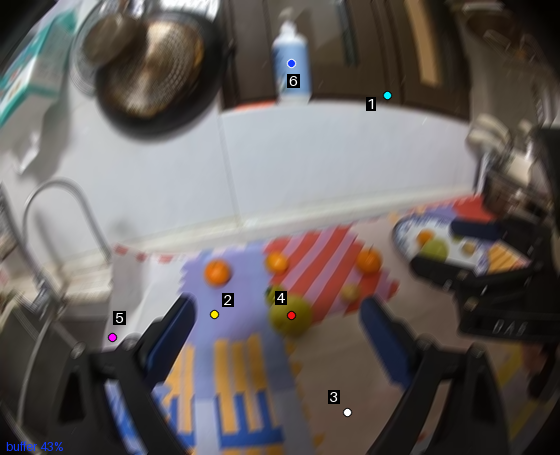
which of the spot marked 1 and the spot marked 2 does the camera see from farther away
The spot marked 1 is further.
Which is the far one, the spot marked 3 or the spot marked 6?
That's the spot marked 6.
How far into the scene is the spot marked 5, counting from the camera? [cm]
Looks like 22.6 cm.
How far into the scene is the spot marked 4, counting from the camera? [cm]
About 21.5 cm.
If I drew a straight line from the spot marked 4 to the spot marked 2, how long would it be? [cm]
~11.9 cm
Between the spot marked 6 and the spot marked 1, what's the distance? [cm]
roughly 25.5 cm
